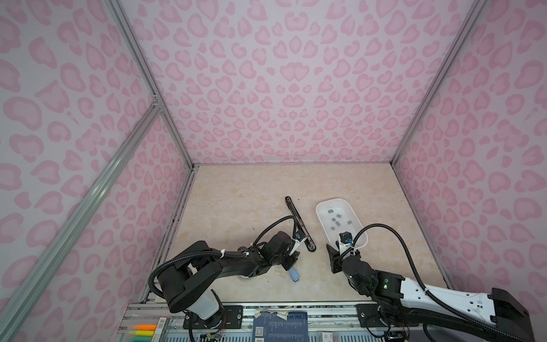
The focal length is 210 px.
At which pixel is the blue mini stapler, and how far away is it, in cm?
(295, 275), 81.3 cm
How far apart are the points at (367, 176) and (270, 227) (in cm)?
74.9
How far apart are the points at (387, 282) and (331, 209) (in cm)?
46.1
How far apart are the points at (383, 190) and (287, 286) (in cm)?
69.6
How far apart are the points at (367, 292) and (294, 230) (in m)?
0.288
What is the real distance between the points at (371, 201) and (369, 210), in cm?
6.0
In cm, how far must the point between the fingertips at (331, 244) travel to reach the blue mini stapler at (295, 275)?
18.5
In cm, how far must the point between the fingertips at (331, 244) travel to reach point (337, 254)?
8.6
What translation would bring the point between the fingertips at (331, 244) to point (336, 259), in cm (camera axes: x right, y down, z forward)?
-0.9, 1.9, -10.7
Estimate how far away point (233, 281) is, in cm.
83.3
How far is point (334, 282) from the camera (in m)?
0.830
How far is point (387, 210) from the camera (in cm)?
103.3
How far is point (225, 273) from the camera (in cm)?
53.1
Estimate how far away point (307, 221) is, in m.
0.996
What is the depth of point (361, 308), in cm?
76.1
